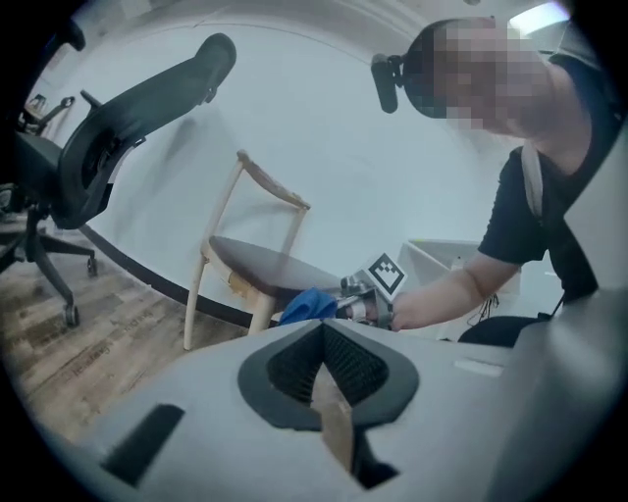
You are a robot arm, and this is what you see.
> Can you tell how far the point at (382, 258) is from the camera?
229 millimetres
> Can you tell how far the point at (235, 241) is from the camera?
407 millimetres
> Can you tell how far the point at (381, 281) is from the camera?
208 millimetres
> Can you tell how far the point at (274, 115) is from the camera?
613 millimetres
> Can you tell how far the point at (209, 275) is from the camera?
593 millimetres
